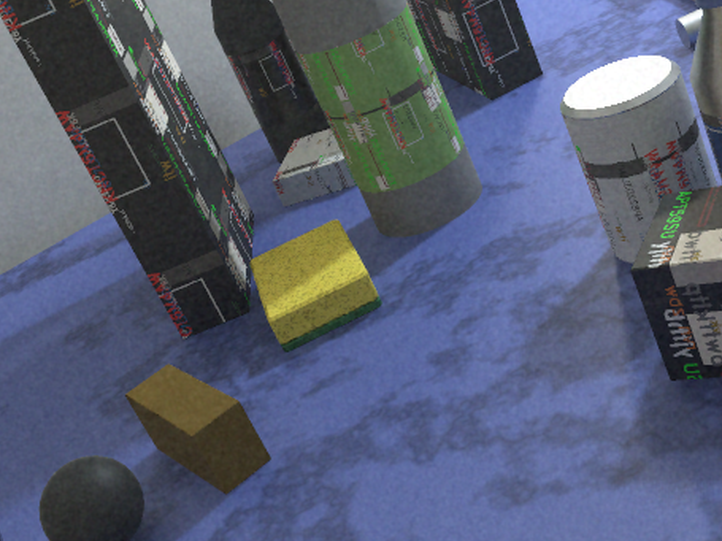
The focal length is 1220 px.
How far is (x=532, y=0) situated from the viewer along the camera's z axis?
1.299 m

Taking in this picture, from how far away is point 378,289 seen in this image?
2.814 feet

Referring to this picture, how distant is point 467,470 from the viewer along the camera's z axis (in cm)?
63.7

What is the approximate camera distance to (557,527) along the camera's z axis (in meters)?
0.570

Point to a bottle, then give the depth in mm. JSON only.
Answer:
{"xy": [356, 38], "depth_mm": 840}

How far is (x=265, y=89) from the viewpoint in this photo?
112.3 centimetres

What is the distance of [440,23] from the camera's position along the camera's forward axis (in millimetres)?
1118

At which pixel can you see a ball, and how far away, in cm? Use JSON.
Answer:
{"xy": [91, 506], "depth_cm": 67.9}

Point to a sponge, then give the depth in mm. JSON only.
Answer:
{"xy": [313, 284], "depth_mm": 839}

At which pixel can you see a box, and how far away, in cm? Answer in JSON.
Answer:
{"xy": [132, 119], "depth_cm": 84.3}

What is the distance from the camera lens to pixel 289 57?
1.124 metres
